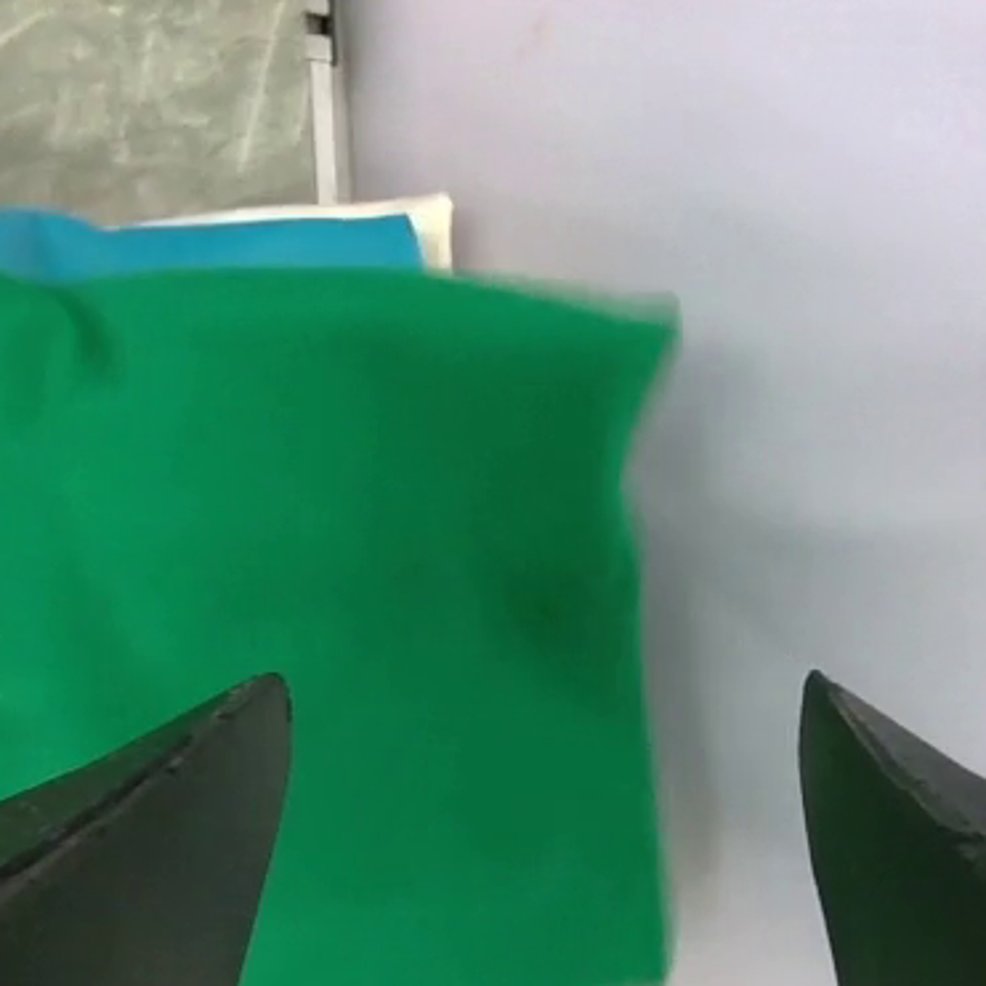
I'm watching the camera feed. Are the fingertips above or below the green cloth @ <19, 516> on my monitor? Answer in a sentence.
In the camera image, the fingertips are below the green cloth @ <19, 516>.
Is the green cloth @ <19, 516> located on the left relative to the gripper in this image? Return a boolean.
true
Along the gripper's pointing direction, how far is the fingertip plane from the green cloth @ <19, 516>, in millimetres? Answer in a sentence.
Ignoring sideways offset, the green cloth @ <19, 516> is ahead of the fingertips along the approach axis by 78 mm.
